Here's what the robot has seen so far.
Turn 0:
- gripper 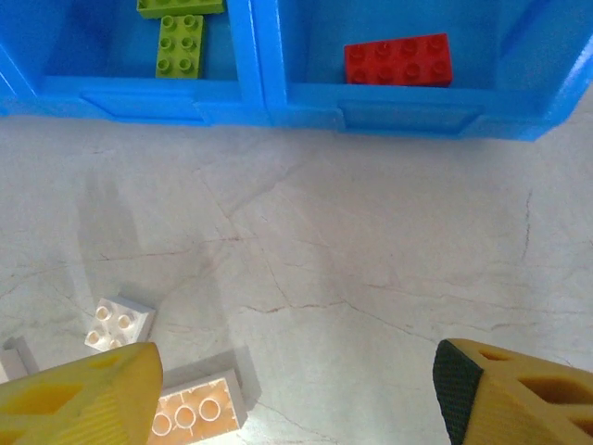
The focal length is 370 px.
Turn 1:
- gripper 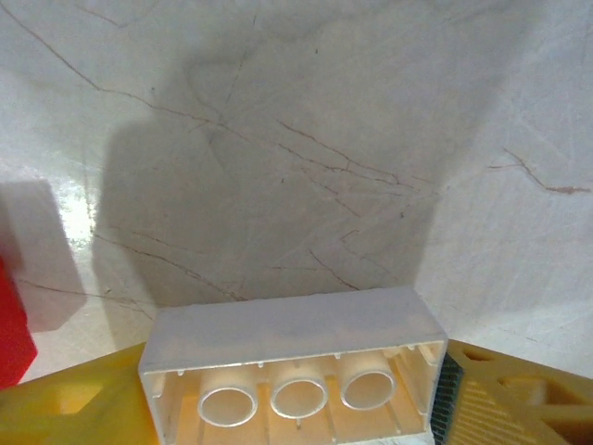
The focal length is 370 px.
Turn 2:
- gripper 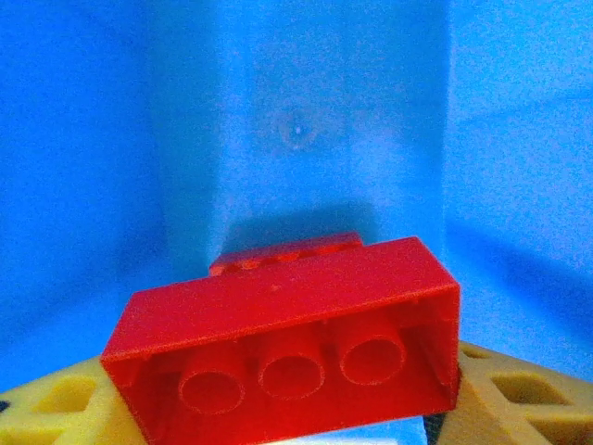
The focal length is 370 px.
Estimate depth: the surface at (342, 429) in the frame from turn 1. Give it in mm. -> 88
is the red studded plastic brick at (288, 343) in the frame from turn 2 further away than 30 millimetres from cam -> yes
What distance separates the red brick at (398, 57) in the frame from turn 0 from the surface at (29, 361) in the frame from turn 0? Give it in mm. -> 327
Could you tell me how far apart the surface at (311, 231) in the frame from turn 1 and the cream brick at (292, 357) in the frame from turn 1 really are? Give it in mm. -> 30
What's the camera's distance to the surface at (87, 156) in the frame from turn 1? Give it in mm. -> 75
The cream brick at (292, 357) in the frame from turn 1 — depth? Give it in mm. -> 75
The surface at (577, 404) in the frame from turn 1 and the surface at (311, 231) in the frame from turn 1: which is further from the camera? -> surface at (311, 231) in the frame from turn 1
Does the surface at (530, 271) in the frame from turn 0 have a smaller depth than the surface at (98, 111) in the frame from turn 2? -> no
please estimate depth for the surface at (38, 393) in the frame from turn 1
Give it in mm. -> 66
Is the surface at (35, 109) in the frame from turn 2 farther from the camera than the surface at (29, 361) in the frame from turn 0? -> no
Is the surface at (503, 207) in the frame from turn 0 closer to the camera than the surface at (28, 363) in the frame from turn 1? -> no
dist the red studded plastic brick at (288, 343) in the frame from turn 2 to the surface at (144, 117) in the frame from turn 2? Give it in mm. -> 125
